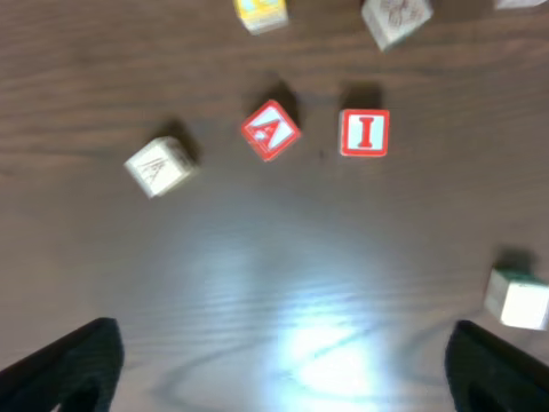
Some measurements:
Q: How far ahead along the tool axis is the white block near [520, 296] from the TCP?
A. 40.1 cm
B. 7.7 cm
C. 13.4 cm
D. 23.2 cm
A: C
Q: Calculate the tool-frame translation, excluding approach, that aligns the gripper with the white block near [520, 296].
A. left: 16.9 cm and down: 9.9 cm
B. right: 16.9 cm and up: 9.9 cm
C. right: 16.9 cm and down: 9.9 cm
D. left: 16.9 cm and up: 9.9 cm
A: C
